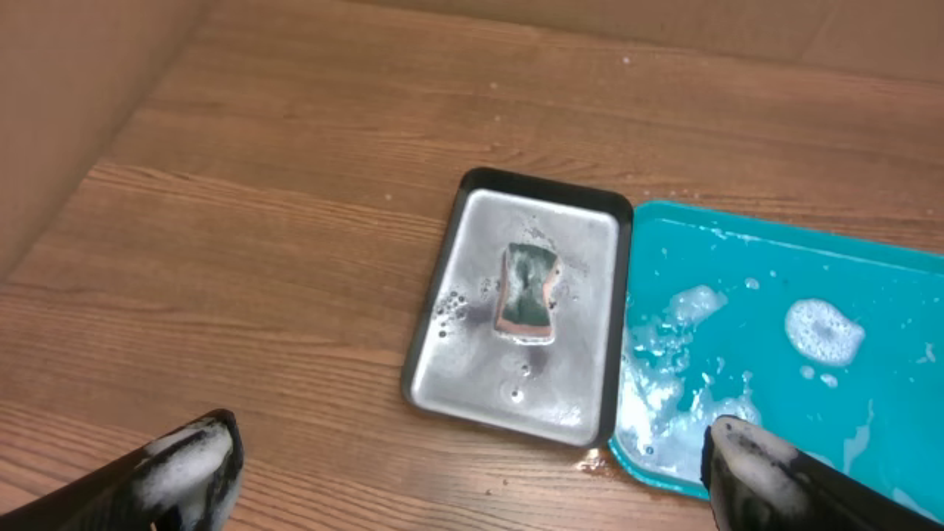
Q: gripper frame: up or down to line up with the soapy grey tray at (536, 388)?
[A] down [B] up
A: A
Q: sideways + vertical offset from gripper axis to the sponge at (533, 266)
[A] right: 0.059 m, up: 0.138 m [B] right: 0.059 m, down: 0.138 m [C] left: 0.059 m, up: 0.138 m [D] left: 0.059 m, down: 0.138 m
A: B
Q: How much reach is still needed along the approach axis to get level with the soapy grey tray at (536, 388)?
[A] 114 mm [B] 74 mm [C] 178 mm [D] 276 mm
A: D
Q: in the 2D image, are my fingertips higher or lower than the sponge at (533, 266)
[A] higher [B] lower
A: B
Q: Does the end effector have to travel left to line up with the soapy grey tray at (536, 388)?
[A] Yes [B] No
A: B
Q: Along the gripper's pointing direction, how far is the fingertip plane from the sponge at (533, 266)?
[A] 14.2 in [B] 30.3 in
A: A
